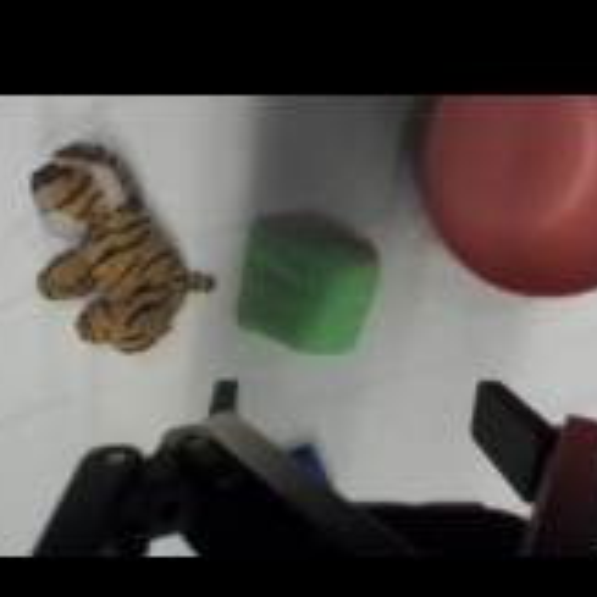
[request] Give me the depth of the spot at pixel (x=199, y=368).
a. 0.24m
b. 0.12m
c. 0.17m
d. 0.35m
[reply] d. 0.35m
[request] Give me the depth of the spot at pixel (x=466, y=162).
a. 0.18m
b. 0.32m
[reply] b. 0.32m
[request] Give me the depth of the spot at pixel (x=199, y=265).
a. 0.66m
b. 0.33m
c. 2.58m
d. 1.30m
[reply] b. 0.33m
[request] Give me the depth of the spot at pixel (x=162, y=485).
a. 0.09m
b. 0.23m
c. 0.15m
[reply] a. 0.09m
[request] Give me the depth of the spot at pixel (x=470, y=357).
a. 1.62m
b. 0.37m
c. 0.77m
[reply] b. 0.37m
